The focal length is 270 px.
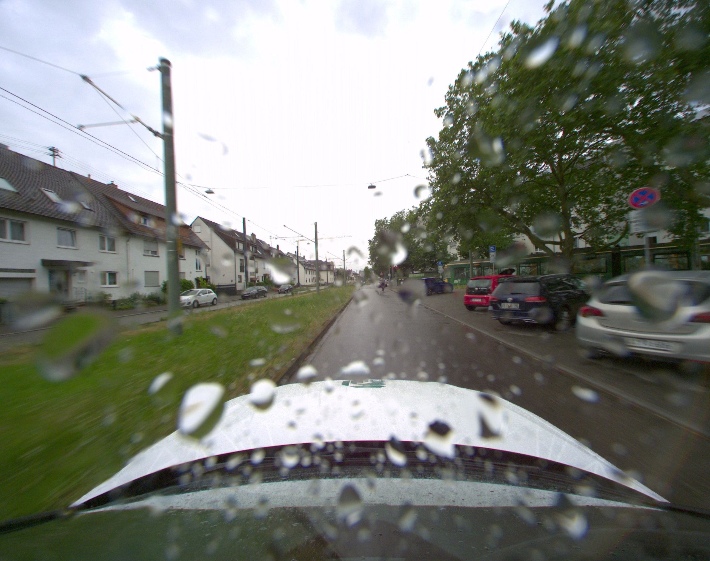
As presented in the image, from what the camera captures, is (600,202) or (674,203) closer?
(674,203)

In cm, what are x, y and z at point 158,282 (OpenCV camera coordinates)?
(-2027, 36, 2671)

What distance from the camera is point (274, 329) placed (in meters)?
7.14

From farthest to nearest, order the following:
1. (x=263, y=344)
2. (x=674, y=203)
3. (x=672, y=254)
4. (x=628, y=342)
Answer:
(x=672, y=254) → (x=674, y=203) → (x=263, y=344) → (x=628, y=342)

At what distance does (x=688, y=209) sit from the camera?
13779 mm

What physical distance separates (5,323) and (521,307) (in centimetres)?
2268

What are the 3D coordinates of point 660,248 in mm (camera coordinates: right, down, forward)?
(22077, -2183, 19519)

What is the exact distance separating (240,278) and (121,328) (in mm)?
36888

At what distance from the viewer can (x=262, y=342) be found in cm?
533

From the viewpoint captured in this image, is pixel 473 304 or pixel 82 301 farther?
pixel 82 301

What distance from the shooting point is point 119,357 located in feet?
16.3

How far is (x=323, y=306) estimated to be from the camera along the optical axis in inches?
469

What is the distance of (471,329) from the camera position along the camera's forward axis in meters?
7.98

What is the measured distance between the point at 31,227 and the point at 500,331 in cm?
2663

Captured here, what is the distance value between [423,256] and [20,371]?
1700 inches

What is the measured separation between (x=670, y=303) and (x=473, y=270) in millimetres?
26846

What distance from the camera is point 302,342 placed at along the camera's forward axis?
19.5 ft

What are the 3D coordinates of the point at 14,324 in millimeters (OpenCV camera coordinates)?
(-17363, 2252, 13357)

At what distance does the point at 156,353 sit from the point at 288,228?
70.8 feet

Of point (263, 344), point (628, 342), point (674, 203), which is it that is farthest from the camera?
point (674, 203)

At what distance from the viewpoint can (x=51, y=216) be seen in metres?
17.5

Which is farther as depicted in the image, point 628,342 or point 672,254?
point 672,254

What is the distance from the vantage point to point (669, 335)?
357 centimetres
